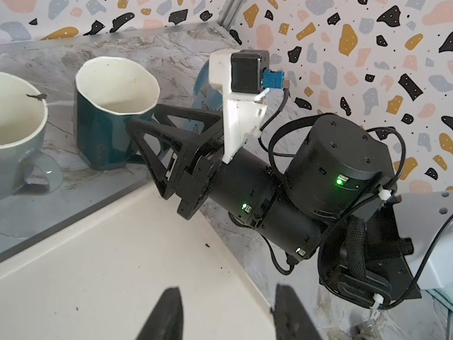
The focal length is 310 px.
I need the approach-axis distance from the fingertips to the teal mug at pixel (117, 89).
27.8 centimeters.
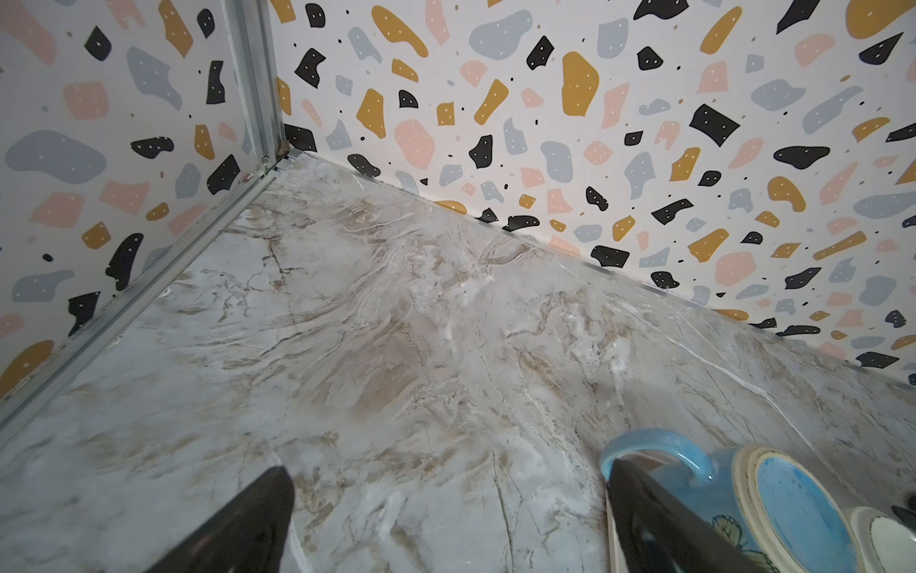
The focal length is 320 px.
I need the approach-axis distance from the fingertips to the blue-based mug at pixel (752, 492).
6.2 centimeters.
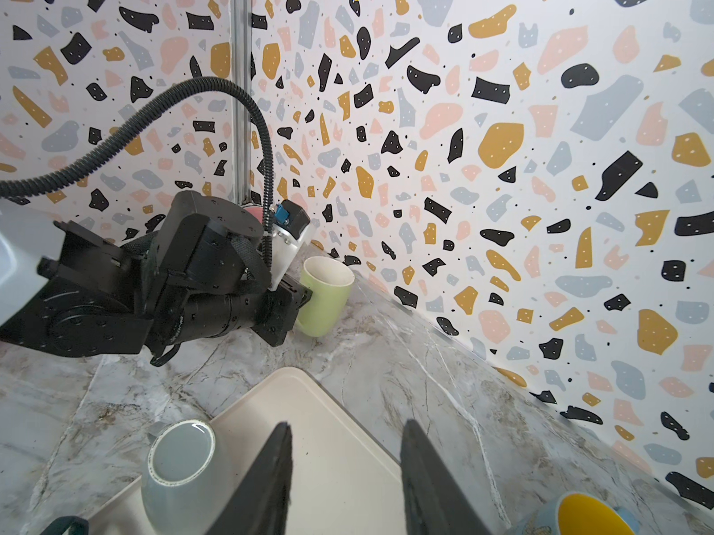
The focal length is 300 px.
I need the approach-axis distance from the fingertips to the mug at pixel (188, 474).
8.9 centimeters.
